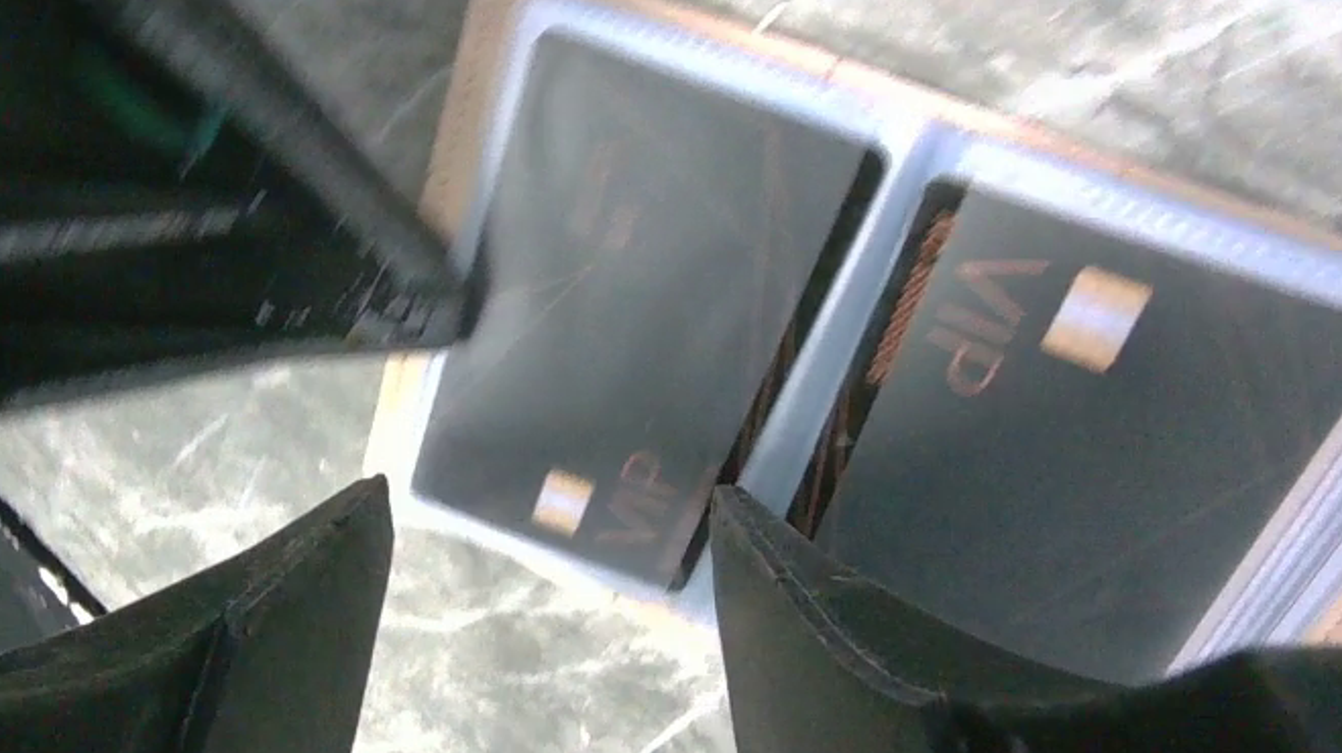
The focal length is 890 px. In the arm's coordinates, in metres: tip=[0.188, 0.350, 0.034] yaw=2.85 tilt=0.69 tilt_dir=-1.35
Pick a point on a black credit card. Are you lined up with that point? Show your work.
Black credit card: at (681, 202)
Where the gripper would land if lowered straight down: (568, 483)
Error right in the image ≈ 0.020 m
Error up in the image ≈ 0.050 m
Image right, in the arm's axes = (cos(yaw), sin(yaw)) = (cos(2.85), sin(2.85)) = (-0.958, 0.287)
Image up, in the arm's axes = (-sin(yaw), cos(yaw)) = (-0.287, -0.958)
Move = error right · image right + error up · image up = 0.020 · (-0.958, 0.287) + 0.050 · (-0.287, -0.958) = (-0.034, -0.042) m
New position = tip + move = (0.188, 0.350) + (-0.034, -0.042) = (0.154, 0.308) m
Length of the move = √((-0.034)² + (-0.042)²) = 0.054 m
Lined up (within 0.02 m)? 0.054 ≥ 0.02, so no
